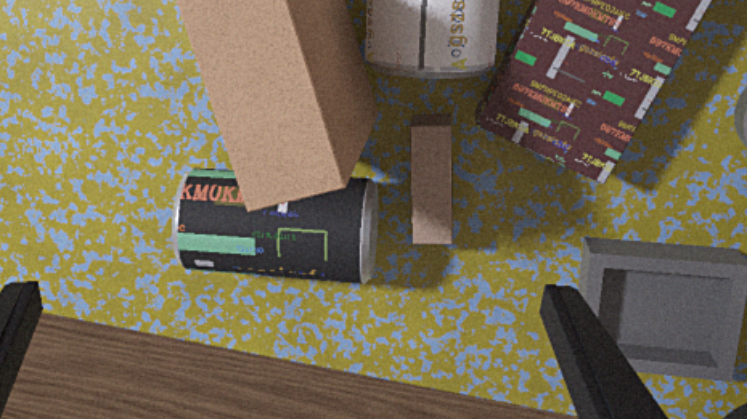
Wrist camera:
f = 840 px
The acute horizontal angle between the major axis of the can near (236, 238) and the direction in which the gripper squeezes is 0°.
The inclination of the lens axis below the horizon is 71°.
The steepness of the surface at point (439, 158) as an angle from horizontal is 0°.
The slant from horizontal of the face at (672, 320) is 0°.
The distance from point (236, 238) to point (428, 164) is 12.3 centimetres.
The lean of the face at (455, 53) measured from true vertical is 66°.
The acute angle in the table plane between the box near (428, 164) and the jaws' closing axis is 86°.
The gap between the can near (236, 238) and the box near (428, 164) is 2.2 centimetres.
